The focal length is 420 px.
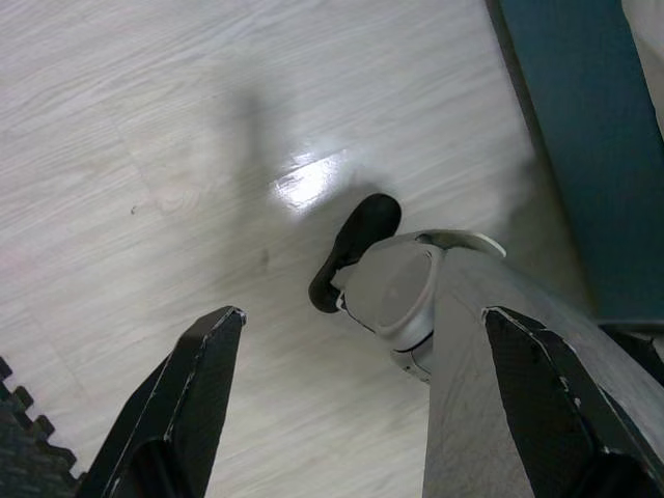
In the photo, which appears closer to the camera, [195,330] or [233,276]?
[195,330]

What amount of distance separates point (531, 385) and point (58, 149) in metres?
0.644

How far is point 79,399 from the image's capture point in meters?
0.618

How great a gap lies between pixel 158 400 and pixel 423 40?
61.1 centimetres

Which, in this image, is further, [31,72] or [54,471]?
[54,471]

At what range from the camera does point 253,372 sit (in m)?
0.651

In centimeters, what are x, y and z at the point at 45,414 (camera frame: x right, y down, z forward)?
(-43.6, 24.4, 61.4)

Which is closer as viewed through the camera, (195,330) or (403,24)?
(195,330)

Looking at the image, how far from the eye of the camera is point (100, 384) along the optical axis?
0.618 metres

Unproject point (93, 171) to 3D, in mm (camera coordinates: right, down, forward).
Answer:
(-333, -105, 562)

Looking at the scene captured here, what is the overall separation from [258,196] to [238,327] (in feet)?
1.636

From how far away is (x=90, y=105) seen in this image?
1.792ft

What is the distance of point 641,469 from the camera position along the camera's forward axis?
6.5cm

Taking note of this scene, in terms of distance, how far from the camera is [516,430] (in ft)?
0.308

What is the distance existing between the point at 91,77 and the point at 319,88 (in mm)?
297

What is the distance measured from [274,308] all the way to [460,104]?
15.78 inches

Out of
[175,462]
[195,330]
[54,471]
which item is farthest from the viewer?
[54,471]

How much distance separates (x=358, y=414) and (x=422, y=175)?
38.8 cm

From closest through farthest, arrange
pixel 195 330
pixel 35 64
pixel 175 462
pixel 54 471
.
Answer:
pixel 175 462, pixel 195 330, pixel 35 64, pixel 54 471

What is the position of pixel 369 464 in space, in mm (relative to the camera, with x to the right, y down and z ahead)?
(50, 357, 693)

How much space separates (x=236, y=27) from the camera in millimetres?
545

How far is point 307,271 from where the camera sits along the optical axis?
0.621 m

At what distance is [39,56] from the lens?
534 mm
